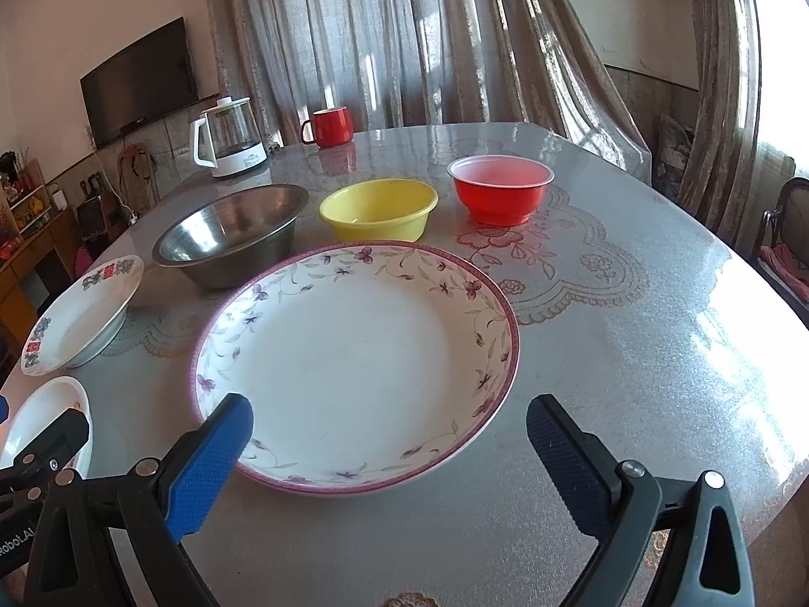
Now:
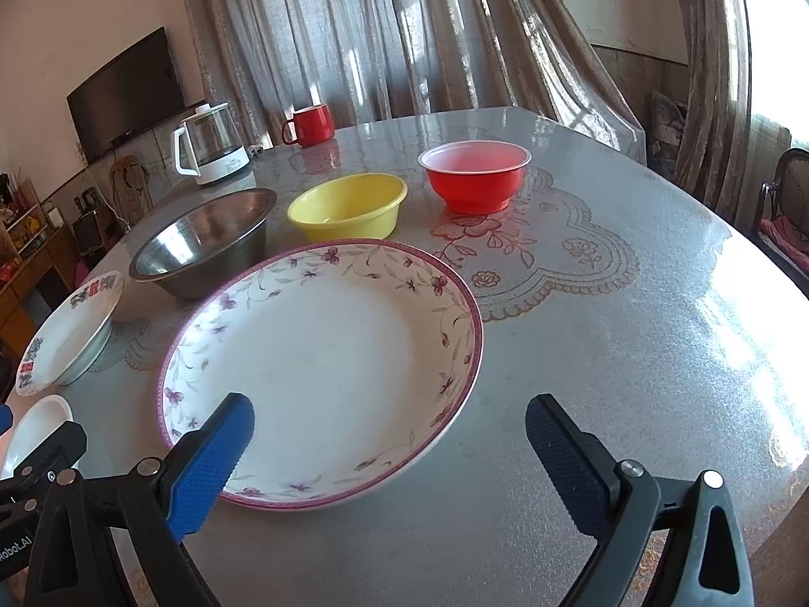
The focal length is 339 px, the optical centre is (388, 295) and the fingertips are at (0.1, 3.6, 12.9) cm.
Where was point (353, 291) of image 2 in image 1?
[386, 290]
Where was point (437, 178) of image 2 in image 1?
[465, 188]
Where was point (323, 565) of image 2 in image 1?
[368, 551]
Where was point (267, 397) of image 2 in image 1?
[303, 388]
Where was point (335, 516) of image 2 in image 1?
[379, 503]
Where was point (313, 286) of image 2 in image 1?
[346, 283]
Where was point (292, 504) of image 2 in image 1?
[339, 490]
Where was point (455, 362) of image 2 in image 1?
[491, 360]
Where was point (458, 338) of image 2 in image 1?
[492, 339]
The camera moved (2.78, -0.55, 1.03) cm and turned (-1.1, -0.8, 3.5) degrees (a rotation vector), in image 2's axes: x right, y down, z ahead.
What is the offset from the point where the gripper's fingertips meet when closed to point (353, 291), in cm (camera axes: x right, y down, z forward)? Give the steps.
In image 1: (386, 290)
Lens distortion: small
With the camera's turn undone = (386, 290) rotated by (1.1, 0.8, -3.5) degrees = (390, 283)
Disparity in x = 390 - 353 = 37 px
Pixels from centre = 390 - 388 = 2 px
Depth = (focal length × move right - pixels from centre × move ahead) / disparity = (339 × 2.78 - 2 × 1.03) / 37 = (942.42 - 2.06) / 37 = 940.36 / 37 = 25.4 cm
Right of the camera = (x - centre x) × depth / focal length = (353 - 388) × 25.4 / 339 = -2.6 cm
Down from the camera = (y - centre y) × depth / focal length = (291 - 295) × 25.4 / 339 = -0.3 cm
From the fingertips = (right, down, depth) - fingertips = (-2.6, -0.3, 25.4) - (0.1, 3.6, 12.9) = (-2.7, -3.9, 12.5) cm
Would the fingertips close on that exact spot? no
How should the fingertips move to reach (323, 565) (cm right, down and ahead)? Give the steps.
In image 1: (368, 551)
Lens distortion: too large to triangulate
Depth ≈ 11.2 cm
Right of the camera ≈ -2.9 cm
Down from the camera ≈ 11.9 cm
From the fingertips = (right, down, depth) - fingertips = (-2.9, 11.9, 11.2) - (0.1, 3.6, 12.9) = (-3.0, 8.3, -1.7) cm
Would the fingertips close on that exact spot? no
